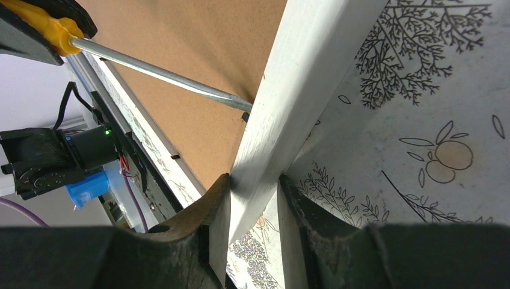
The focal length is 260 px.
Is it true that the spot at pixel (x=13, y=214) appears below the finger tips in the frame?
yes
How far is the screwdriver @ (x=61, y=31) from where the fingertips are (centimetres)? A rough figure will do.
~12 centimetres
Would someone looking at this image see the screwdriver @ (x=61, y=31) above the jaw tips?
yes
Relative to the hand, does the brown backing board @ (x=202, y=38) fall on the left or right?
left
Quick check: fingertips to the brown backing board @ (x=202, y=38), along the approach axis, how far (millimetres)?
~71 millimetres
